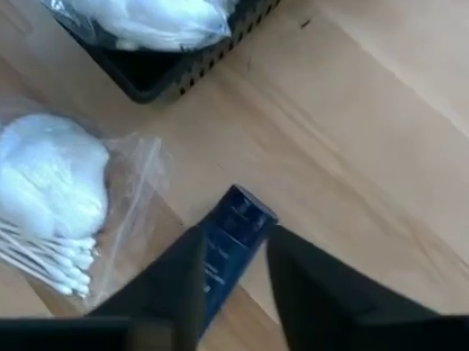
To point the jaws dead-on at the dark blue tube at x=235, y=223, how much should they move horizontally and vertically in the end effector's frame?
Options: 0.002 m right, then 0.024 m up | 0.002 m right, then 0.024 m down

0.002 m right, then 0.024 m down

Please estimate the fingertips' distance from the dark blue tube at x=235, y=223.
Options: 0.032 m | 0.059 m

0.059 m

